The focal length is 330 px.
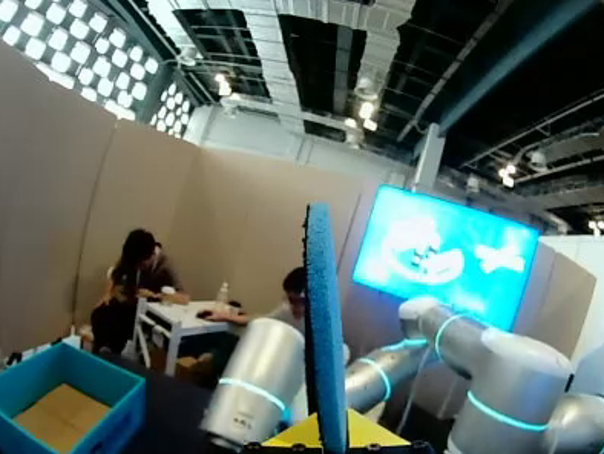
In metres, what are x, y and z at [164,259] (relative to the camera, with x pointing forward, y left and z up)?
(2.133, 0.967, -0.197)

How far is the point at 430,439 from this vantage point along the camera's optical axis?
4.044 ft

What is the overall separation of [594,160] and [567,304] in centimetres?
380.9

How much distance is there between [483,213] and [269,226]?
1.525 metres

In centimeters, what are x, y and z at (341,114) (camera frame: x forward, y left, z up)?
(679.1, -79.0, 249.3)

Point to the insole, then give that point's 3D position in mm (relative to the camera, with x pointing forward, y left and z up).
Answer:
(325, 355), at (86, -6, -36)

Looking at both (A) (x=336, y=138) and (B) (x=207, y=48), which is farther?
(A) (x=336, y=138)

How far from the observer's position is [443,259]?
1.768 meters

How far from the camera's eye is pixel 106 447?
18.74 inches

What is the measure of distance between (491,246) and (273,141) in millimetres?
6514

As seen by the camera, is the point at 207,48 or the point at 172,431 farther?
the point at 207,48

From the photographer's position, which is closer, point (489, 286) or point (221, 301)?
point (489, 286)

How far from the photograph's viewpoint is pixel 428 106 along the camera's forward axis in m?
5.606

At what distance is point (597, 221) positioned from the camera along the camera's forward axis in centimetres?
504.0

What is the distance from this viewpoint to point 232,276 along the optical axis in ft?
8.211

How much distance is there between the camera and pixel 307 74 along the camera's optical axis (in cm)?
595.8

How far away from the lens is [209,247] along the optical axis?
2592 mm

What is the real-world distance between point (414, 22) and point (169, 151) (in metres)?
3.848
